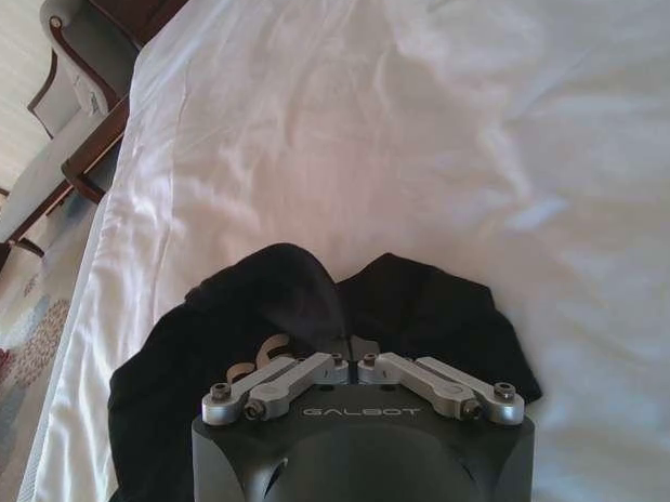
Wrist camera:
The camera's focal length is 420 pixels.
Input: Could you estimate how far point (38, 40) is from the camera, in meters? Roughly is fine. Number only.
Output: 2.94
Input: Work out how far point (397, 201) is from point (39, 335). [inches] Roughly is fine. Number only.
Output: 119
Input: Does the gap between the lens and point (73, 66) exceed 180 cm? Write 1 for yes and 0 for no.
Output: 1
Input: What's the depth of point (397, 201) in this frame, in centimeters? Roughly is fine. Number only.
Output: 36
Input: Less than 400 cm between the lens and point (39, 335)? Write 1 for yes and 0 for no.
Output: 1
